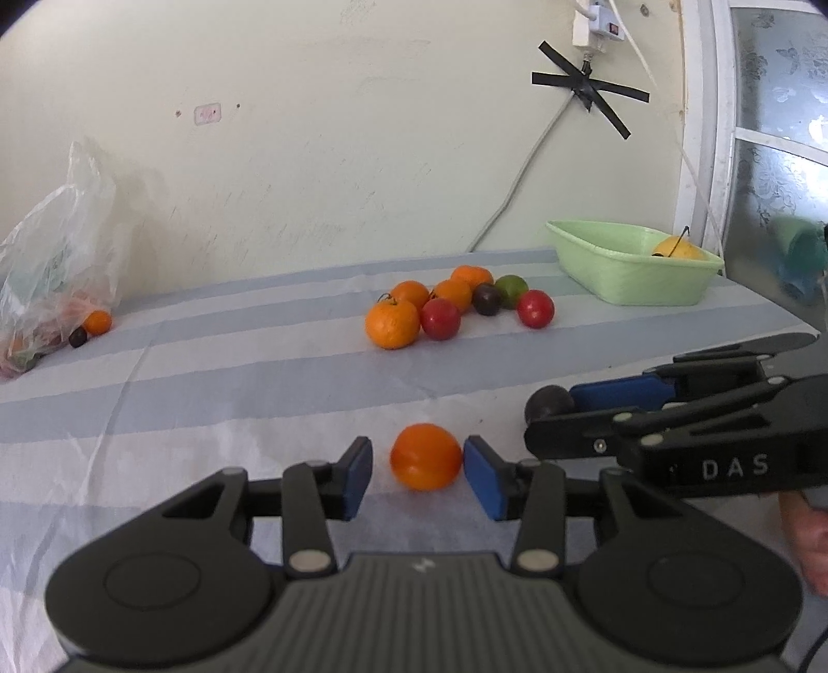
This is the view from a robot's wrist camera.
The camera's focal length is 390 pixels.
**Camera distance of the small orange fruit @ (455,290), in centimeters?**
approx. 29.7 cm

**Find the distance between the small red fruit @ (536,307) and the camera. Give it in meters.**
approx. 0.275 m

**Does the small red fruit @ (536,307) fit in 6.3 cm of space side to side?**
yes

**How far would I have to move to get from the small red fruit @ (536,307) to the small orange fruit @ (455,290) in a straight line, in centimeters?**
approx. 6.4 cm

